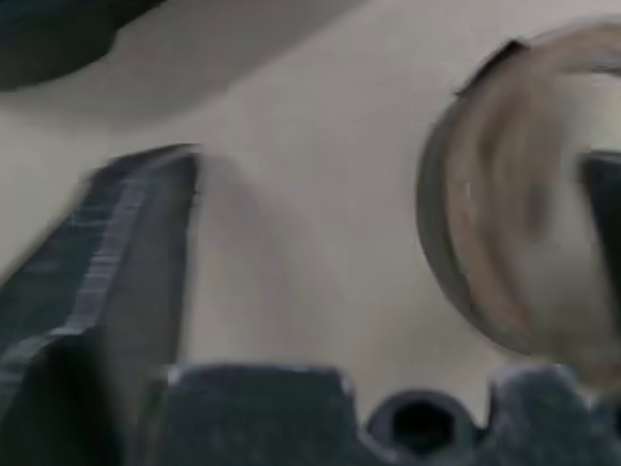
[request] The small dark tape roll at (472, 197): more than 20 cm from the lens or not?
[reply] No
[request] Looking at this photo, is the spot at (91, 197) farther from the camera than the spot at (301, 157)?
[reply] No
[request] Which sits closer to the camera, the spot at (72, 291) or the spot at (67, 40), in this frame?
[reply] The spot at (72, 291)
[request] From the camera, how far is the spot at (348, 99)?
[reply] Approx. 11.7 cm
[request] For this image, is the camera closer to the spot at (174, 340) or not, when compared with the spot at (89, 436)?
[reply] No
